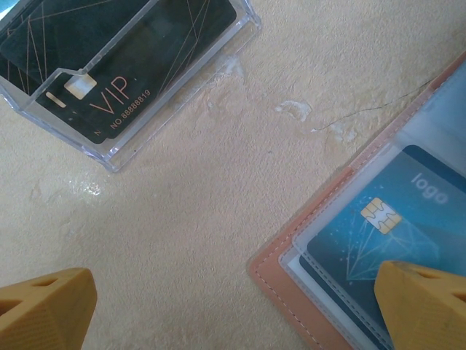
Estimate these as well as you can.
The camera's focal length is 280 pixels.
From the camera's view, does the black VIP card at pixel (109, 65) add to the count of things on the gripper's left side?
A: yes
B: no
A
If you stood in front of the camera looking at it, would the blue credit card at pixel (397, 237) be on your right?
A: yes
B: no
B
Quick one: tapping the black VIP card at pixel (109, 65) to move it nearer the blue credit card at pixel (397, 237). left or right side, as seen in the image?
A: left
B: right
A
